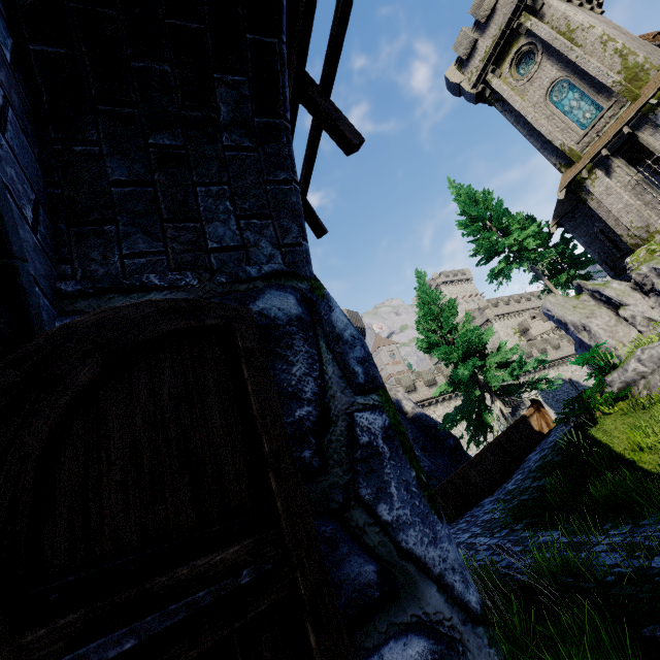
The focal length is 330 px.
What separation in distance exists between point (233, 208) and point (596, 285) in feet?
77.6

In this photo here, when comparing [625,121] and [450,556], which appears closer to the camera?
[450,556]

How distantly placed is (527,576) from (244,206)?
637 centimetres

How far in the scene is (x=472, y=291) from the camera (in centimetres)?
7869

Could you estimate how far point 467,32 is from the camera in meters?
24.2

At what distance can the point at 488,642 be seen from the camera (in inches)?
40.8

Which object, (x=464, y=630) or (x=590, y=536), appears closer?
(x=464, y=630)

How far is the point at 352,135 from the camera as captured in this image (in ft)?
10.3

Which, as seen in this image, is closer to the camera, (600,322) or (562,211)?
(600,322)

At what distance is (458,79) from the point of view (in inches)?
1016

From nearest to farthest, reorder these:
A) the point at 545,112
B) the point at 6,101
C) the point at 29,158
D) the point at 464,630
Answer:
the point at 464,630
the point at 6,101
the point at 29,158
the point at 545,112

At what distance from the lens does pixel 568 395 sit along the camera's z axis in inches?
1734

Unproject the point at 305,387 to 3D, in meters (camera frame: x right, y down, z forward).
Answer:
(-0.10, 0.23, 1.30)

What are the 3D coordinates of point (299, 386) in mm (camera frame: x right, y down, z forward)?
(-120, 221, 1300)

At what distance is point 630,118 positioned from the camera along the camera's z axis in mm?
17172

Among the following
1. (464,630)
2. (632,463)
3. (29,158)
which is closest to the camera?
(464,630)

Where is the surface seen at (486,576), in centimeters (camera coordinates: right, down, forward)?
(220, 347, 464)

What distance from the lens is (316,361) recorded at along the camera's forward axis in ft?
4.52

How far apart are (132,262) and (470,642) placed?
5.93 feet

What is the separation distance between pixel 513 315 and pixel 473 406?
54.1 meters

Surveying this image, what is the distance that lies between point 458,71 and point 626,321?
2243 centimetres

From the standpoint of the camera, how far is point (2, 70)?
1.10m

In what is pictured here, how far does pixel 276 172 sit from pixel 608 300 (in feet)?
74.1
